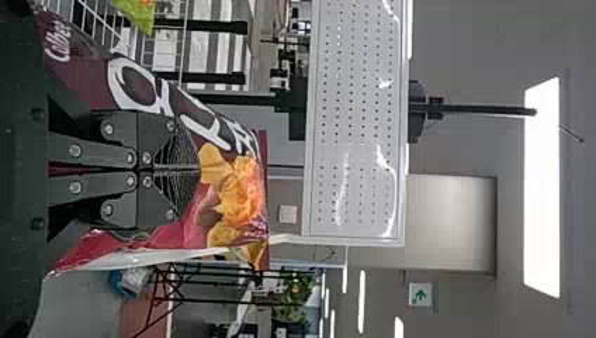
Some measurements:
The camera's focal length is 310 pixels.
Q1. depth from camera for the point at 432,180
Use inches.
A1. Roughly 88.2 inches from the viewpoint.

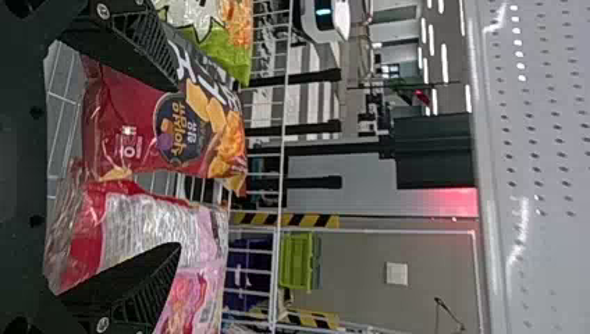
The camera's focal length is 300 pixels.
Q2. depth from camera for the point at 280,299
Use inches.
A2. Roughly 69.9 inches from the viewpoint.

